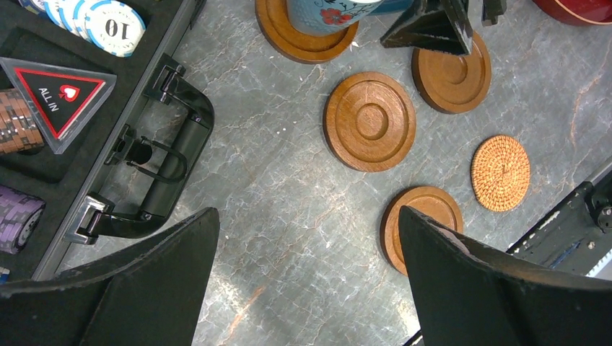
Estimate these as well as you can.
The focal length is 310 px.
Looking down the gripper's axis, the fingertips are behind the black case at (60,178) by 6.2 cm.
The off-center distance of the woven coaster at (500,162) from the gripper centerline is 24.9 cm right.
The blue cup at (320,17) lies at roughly 25.6 cm from the camera.
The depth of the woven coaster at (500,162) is 40.2 cm.
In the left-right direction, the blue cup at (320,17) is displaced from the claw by 1.1 cm right.
